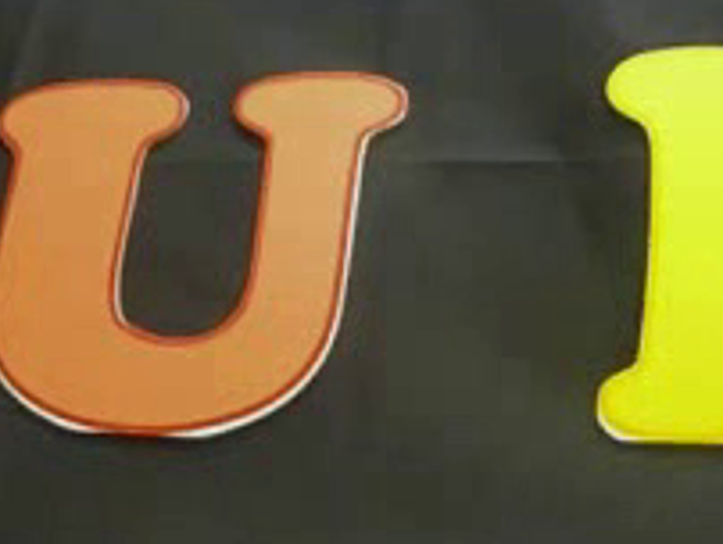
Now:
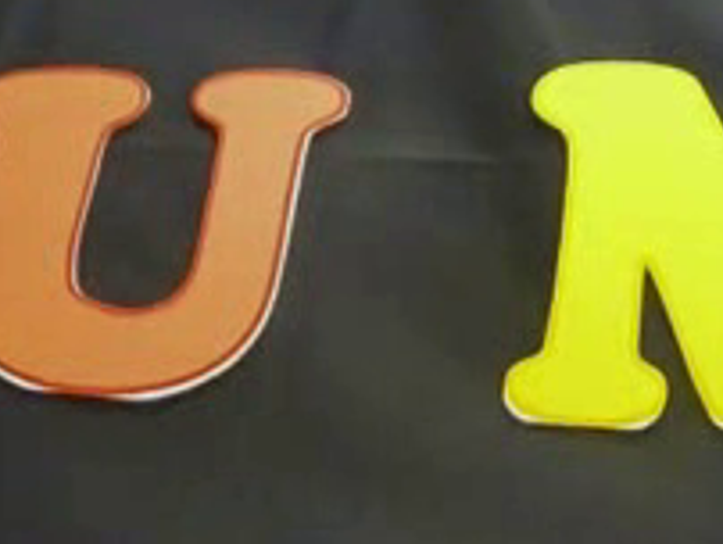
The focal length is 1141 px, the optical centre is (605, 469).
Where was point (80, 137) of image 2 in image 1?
[115, 154]
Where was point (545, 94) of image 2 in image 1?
[620, 85]
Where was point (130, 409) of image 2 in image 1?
[187, 446]
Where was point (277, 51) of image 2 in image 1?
[322, 53]
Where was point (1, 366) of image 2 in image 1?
[44, 406]
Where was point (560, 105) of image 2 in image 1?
[637, 95]
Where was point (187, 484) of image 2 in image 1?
[254, 525]
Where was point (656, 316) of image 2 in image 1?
out of view
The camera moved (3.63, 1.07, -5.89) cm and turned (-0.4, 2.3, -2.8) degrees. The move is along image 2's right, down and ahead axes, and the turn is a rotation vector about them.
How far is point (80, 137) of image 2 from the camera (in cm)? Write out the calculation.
Same point in image 1: (115, 154)
Lens distortion: too large to triangulate
Depth: about 72.4 cm
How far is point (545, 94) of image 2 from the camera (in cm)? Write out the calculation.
Same point in image 1: (620, 85)
Lens distortion: too large to triangulate
Depth: about 74.3 cm
